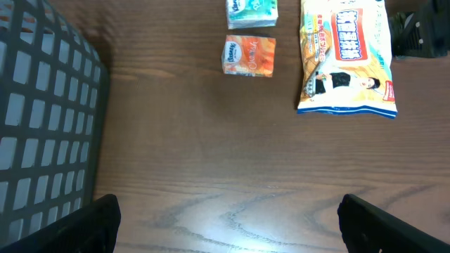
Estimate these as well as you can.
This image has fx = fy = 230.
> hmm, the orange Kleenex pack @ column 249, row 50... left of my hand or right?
right
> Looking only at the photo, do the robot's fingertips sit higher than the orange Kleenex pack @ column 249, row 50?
no
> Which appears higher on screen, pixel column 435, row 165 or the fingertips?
pixel column 435, row 165
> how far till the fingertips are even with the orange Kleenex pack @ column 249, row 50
approximately 0.269 m
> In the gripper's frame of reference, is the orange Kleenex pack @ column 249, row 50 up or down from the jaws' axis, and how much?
up 0.027 m
